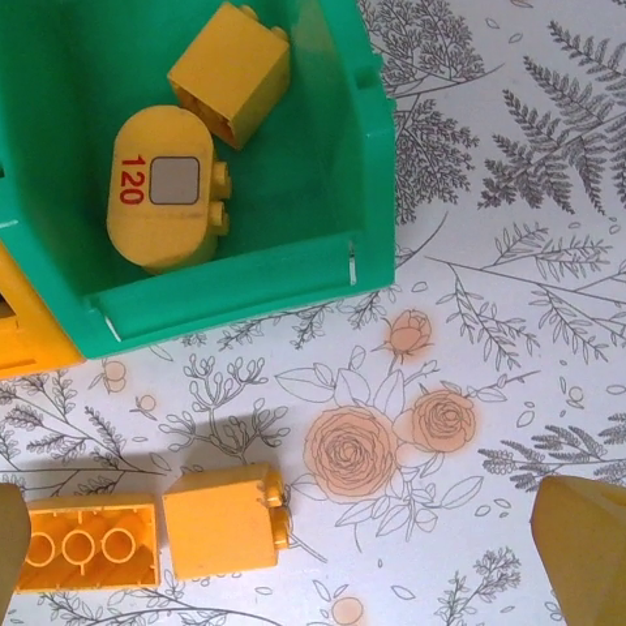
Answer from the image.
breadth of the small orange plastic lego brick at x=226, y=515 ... 47 millimetres.
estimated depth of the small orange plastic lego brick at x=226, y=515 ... 185 millimetres.
